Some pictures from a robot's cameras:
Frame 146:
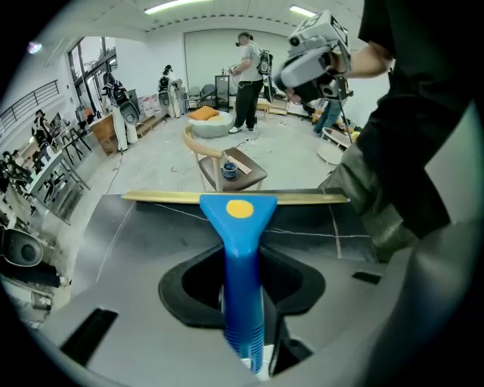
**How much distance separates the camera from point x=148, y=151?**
~153 cm

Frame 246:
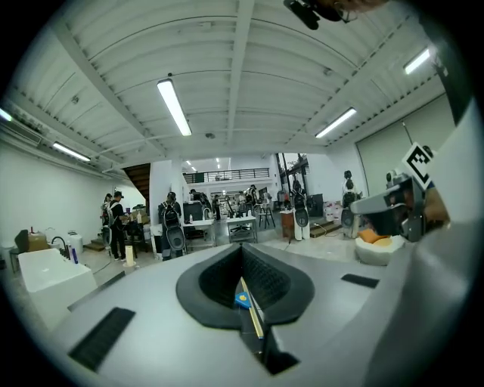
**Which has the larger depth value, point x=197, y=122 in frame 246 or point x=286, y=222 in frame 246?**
point x=286, y=222 in frame 246

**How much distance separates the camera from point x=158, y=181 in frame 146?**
~115 cm

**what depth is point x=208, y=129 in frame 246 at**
~233 cm

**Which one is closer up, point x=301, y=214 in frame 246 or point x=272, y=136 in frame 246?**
point x=301, y=214 in frame 246

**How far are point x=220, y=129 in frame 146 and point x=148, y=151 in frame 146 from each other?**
~127 cm

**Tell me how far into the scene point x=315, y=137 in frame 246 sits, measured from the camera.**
~310 cm

